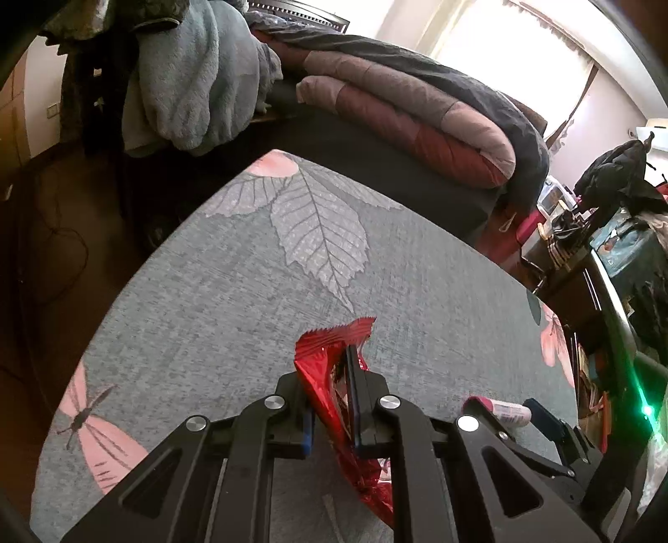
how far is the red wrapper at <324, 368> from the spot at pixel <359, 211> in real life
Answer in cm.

21.5

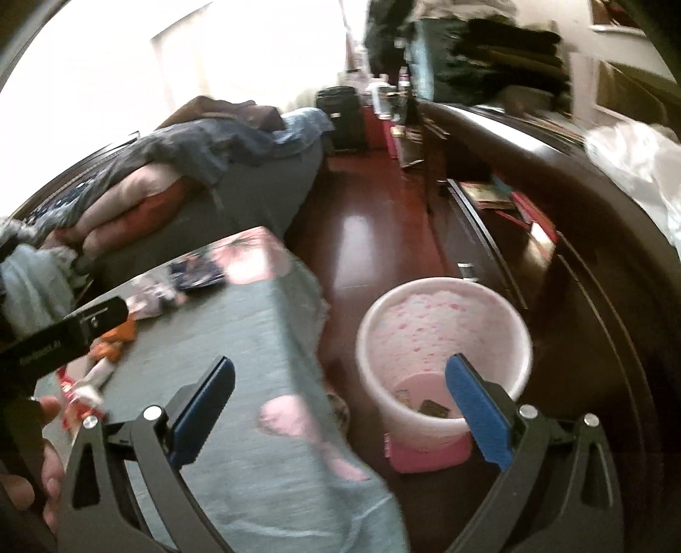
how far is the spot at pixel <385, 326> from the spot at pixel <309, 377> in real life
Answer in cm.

18.0

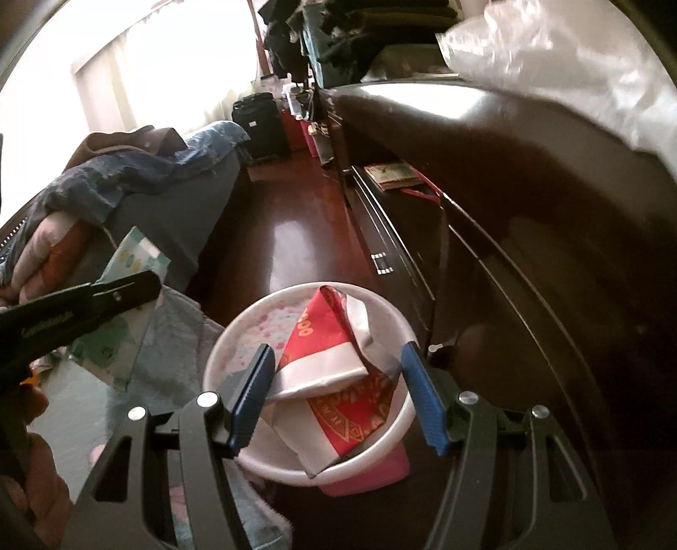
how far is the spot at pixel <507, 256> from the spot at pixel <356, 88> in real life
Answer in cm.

40.3

